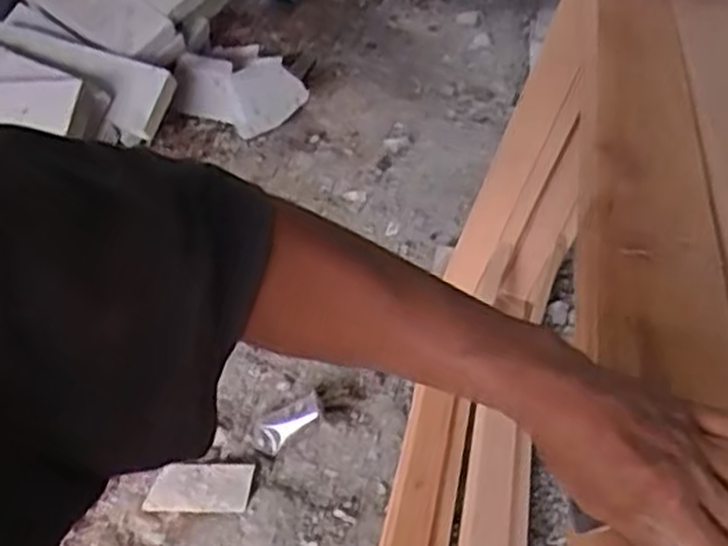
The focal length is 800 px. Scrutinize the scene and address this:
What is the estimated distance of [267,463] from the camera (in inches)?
63.23

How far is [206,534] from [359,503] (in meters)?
0.287

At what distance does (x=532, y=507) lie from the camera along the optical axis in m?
1.493

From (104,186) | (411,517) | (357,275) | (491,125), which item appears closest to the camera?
(104,186)

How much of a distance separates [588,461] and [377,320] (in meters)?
0.129

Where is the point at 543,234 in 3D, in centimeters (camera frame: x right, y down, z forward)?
(39.3, -8.5, 174.3)

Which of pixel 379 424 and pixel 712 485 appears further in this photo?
pixel 379 424

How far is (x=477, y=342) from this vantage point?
412 millimetres

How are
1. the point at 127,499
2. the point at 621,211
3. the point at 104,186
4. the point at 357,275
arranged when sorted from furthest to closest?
1. the point at 127,499
2. the point at 621,211
3. the point at 357,275
4. the point at 104,186

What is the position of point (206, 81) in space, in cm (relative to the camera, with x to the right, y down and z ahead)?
(-51.7, -62.9, 262.3)

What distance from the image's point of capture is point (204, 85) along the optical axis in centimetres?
263.1

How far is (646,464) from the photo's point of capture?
0.392 meters

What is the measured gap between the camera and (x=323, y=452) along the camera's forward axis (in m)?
1.620

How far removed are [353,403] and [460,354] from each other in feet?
4.348

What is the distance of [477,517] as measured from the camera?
1.432 meters

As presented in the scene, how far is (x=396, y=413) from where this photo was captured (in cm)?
165.8

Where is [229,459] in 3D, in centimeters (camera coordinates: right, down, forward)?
(-26.9, 37.4, 161.7)

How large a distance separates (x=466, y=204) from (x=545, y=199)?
675 millimetres

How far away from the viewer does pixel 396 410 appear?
1663 mm

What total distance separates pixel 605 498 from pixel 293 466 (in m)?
1.261

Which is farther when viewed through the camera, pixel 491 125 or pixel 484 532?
pixel 491 125

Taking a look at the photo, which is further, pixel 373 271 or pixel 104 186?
pixel 373 271

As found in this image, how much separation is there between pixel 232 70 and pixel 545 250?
1.344 m
